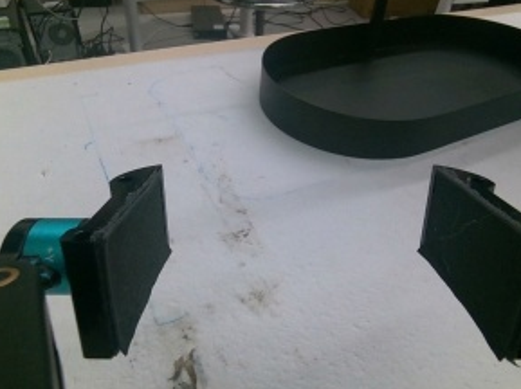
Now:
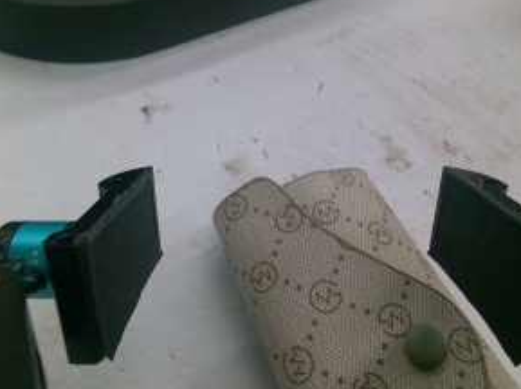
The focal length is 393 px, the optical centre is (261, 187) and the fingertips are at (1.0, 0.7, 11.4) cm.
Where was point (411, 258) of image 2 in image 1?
out of view
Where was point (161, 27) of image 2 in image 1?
[430, 136]
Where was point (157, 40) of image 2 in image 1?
[425, 145]
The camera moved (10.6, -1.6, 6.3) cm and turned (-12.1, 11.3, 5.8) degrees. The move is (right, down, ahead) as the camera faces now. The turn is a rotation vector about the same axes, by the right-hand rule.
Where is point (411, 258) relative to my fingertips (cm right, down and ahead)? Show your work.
In image 1: out of view, so can't triangulate
Depth ≈ 11.0 cm
Right of the camera = (x - centre x) · depth / focal length = (411 - 261) · 11.0 / 393 = 4.2 cm
Down from the camera = (y - centre y) · depth / focal length = (258 - 187) · 11.0 / 393 = 2.0 cm
From the fingertips = (right, down, depth) - fingertips = (4.2, 2.0, 11.0) - (1.0, 0.7, 11.4) = (3.2, 1.3, -0.4) cm
Would closing now pinch that exact spot? maybe
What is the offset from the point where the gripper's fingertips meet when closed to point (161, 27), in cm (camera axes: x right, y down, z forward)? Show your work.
In image 1: (430, 136)
Lens distortion: small
Without the rotation = (430, 136) rotated by (12.1, -11.3, -5.8) degrees = (341, 41)
Disparity in x = 341 - 161 = 180 px
Pixels from centre = 341 - 261 = 80 px
Depth = (focal length · move right - pixels from centre · move ahead) / disparity = (393 · 10.6 - 80 · 6.3) / 180 = (4165.8 - 504) / 180 = 3661.8 / 180 = 20.3 cm
Right of the camera = (x - centre x) · depth / focal length = (161 - 261) · 20.3 / 393 = -5.2 cm
Down from the camera = (y - centre y) · depth / focal length = (27 - 187) · 20.3 / 393 = -8.3 cm
From the fingertips = (right, down, depth) - fingertips = (-5.2, -8.3, 20.3) - (1.0, 0.7, 11.4) = (-6.2, -9.0, 8.9) cm
Would closing now pinch that exact spot? no
